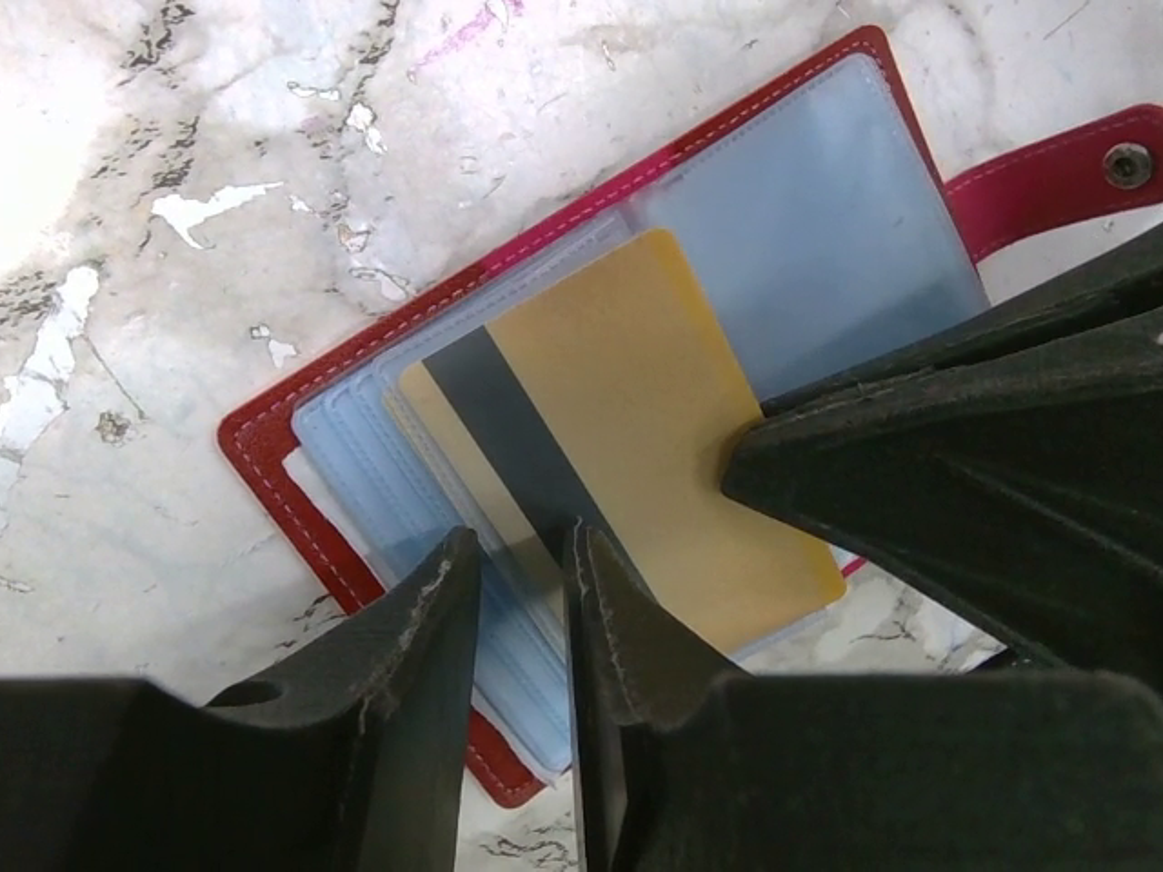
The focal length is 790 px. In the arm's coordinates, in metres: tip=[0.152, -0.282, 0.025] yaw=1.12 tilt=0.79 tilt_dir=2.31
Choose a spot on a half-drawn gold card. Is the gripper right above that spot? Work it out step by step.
Half-drawn gold card: pixel (586, 404)
Going straight down, the gripper lands at: (524, 544)
Offset right in the image ≈ 0.010 m
Offset up in the image ≈ 0.027 m
Image right, in the arm's axes = (cos(yaw), sin(yaw)) = (cos(1.12), sin(1.12)) = (0.436, 0.900)
Image up, in the arm's axes = (-sin(yaw), cos(yaw)) = (-0.900, 0.436)
Move = offset right * image right + offset up * image up = 0.010 * (0.436, 0.900) + 0.027 * (-0.900, 0.436) = (-0.020, 0.021) m
New position = tip + move = (0.152, -0.282) + (-0.020, 0.021) = (0.132, -0.261) m
Length of the move = sqrt((-0.020)^2 + 0.021^2) = 0.029 m
Lined up (within 0.02 m)? 0.029 >= 0.02, so no
